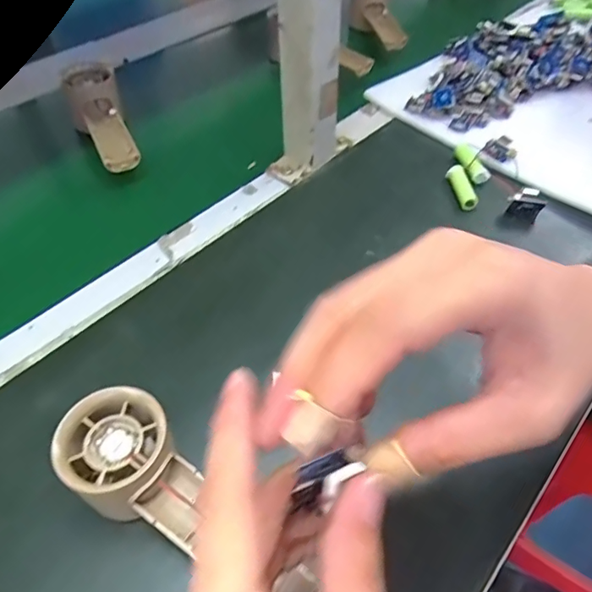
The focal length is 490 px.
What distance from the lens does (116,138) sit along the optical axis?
49.1 cm

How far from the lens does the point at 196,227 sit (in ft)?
1.43

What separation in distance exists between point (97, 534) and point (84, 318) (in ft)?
0.51

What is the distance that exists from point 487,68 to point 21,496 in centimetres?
58.7

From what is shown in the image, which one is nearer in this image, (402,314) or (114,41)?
(402,314)

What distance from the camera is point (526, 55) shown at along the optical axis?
563 mm

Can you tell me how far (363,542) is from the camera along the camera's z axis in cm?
14.7

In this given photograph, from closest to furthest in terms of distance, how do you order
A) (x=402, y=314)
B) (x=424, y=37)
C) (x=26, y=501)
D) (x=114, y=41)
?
1. (x=402, y=314)
2. (x=26, y=501)
3. (x=114, y=41)
4. (x=424, y=37)

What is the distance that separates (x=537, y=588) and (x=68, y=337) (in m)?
0.47

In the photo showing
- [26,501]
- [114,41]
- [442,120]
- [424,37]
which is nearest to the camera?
[26,501]

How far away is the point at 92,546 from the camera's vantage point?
29.3 centimetres

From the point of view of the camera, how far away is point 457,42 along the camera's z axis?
63.9cm

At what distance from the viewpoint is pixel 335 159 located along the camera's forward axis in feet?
1.64

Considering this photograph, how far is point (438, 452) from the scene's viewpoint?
161mm

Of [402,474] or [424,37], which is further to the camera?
[424,37]

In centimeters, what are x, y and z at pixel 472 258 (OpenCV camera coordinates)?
(5.5, -1.2, 15.3)

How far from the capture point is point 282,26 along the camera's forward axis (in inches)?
16.06

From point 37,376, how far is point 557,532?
95.2 cm

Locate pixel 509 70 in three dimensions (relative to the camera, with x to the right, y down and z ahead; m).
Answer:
(0.237, -0.250, 0.546)

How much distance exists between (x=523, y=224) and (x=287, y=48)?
26.4cm

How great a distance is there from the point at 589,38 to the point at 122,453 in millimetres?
688

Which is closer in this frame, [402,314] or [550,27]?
[402,314]

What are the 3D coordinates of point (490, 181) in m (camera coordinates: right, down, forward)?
(0.187, -0.110, 0.475)
